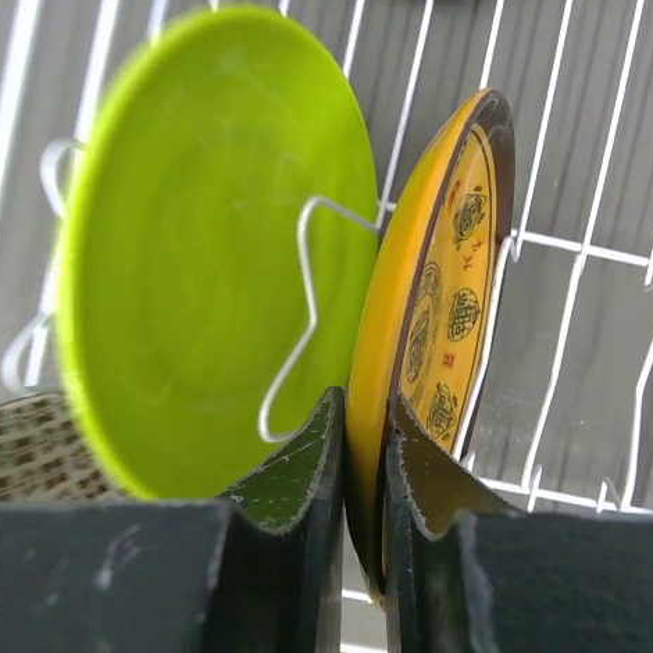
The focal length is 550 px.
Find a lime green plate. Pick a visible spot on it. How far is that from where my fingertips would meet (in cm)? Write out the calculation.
Where the fingertips would meet: at (366, 398), depth ≈ 14.9 cm
Lime green plate: at (147, 267), depth ≈ 13.4 cm
Ahead = object depth − fingertip depth = 13.4 − 14.9 = -1.5 cm
Right of the fingertips ≈ -5.4 cm
Down from the fingertips ≈ -3.4 cm
Total distance = √(ahead² + right² + down²) = √((-1.5)² + (-5.4)² + (-3.4)²) = 6.6 cm
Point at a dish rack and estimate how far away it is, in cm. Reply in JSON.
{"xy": [650, 354], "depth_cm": 26.1}
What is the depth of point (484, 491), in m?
0.081
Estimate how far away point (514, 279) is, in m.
0.255
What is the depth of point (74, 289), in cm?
11.2
